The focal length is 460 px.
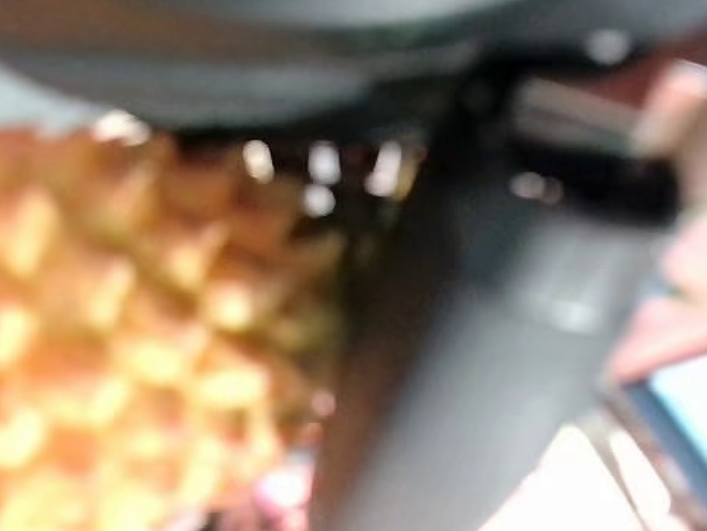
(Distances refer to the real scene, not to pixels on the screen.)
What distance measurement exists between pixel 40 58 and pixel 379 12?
0.159ft

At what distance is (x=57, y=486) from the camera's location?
89 mm

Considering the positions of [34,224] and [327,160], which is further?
[327,160]

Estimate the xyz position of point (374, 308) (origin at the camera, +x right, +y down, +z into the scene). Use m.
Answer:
(0.003, 0.007, 0.076)

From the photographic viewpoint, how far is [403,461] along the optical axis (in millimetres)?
74

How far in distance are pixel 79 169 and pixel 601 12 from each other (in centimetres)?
9.1

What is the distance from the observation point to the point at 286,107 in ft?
0.240

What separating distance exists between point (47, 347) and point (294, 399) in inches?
2.00

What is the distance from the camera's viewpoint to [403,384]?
68 millimetres

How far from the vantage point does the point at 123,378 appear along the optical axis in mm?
89

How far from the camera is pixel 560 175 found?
0.058 metres

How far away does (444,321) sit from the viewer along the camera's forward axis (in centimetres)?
6.1

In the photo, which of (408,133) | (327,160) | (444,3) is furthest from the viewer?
(327,160)

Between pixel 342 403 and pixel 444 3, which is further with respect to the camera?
pixel 342 403

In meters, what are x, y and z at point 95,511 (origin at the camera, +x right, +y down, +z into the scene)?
(-0.056, 0.053, 0.094)

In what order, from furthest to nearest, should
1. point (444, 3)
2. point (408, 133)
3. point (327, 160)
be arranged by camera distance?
point (327, 160)
point (408, 133)
point (444, 3)

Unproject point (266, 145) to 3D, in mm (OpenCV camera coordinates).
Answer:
(-17, -24, 92)

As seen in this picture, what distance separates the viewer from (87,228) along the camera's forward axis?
89 millimetres

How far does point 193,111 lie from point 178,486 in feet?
0.261

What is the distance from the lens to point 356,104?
71mm

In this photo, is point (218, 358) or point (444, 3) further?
point (218, 358)

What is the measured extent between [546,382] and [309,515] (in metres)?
0.063

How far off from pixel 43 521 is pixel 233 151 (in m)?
0.088
